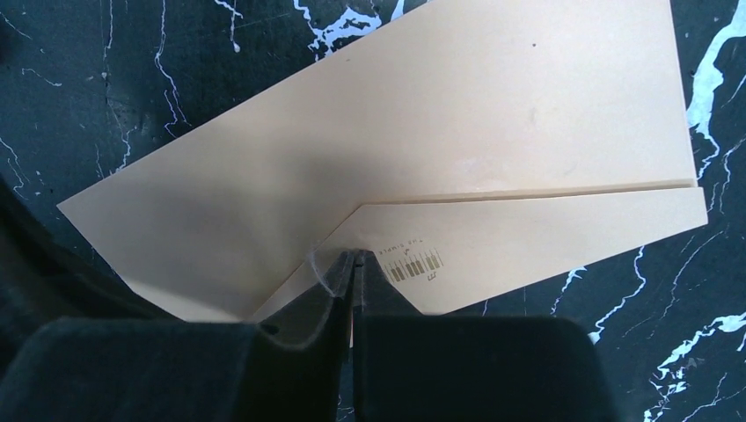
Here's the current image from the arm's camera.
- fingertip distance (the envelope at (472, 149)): 6.1 centimeters
